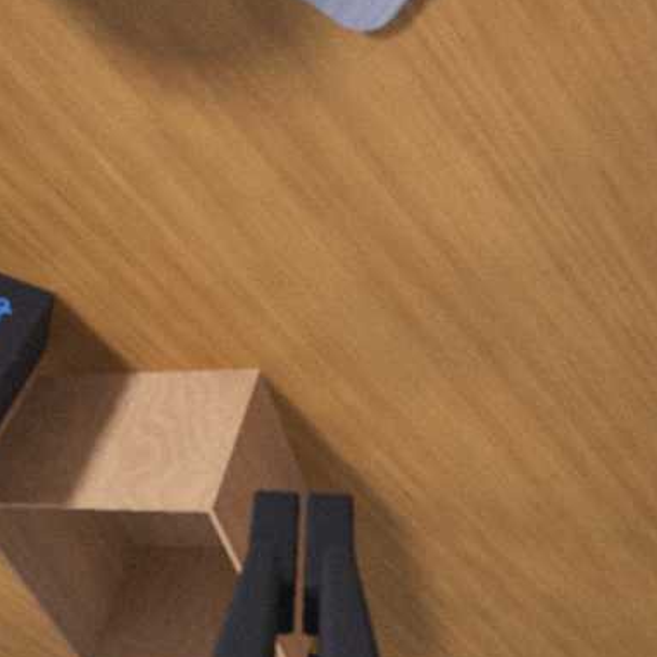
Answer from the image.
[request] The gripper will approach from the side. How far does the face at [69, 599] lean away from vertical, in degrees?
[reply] ~0 deg
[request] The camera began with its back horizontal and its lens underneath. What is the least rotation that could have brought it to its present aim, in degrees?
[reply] ~44 deg
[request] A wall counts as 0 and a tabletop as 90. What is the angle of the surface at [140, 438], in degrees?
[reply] ~0 deg
